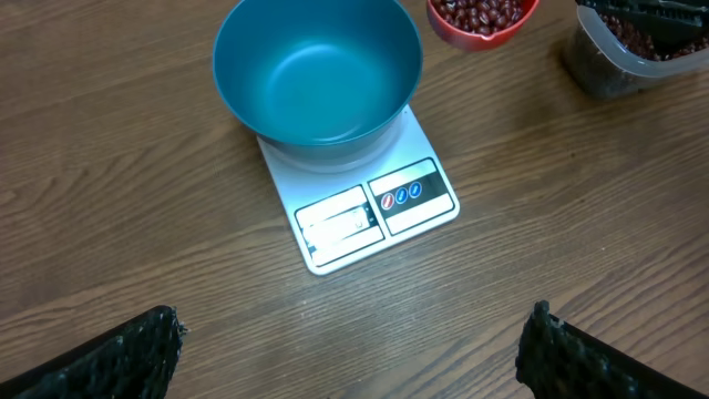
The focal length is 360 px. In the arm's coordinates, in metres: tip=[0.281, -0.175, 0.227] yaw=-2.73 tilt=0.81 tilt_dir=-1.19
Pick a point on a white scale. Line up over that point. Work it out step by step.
White scale: pixel (362, 201)
Spot straight below the gripper: (346, 332)
Gap right in the picture: about 0.013 m
Gap up in the picture: about 0.113 m
Picture right, in the arm's axes = (cos(yaw), sin(yaw)) = (cos(-2.73), sin(-2.73)) = (-0.916, -0.400)
Picture up, in the arm's axes = (-sin(yaw), cos(yaw)) = (0.400, -0.916)
Move = gap right * picture right + gap up * picture up = 0.013 * (-0.916, -0.400) + 0.113 * (0.400, -0.916) = (0.033, -0.109) m
Target = tip + move = (0.281, -0.175) + (0.033, -0.109) = (0.314, -0.284) m
Distance to move = sqrt(0.033^2 + (-0.109)^2) = 0.114 m
Lined up before the move (within 0.02 m)? 0.114 >= 0.02, so no
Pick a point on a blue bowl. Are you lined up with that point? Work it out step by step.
Blue bowl: pixel (318, 59)
Spot straight below the gripper: (346, 332)
Gap right in the picture: about -0.032 m
Gap up in the picture: about 0.250 m
Picture right, in the arm's axes = (cos(yaw), sin(yaw)) = (cos(-2.73), sin(-2.73)) = (-0.916, -0.400)
Picture up, in the arm's axes = (-sin(yaw), cos(yaw)) = (0.400, -0.916)
Move = gap right * picture right + gap up * picture up = -0.032 * (-0.916, -0.400) + 0.250 * (0.400, -0.916) = (0.129, -0.216) m
Target = tip + move = (0.281, -0.175) + (0.129, -0.216) = (0.410, -0.391) m
Distance to move = sqrt(0.129^2 + (-0.216)^2) = 0.252 m
Lined up (within 0.02 m)? 0.252 >= 0.02, so no
